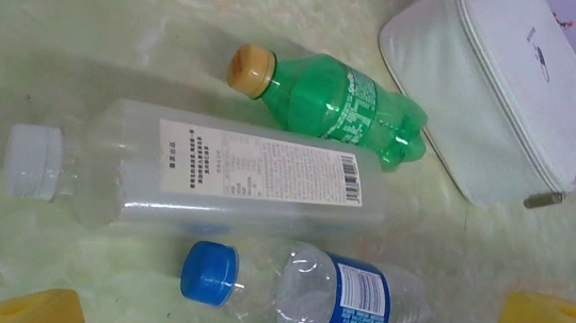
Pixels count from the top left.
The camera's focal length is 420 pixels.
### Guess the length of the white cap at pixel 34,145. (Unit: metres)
~0.029 metres.

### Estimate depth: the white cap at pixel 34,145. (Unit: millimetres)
~163 millimetres.

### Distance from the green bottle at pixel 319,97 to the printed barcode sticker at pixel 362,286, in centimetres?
~11.5 centimetres.

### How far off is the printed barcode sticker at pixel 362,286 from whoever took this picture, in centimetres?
~23.2 centimetres.

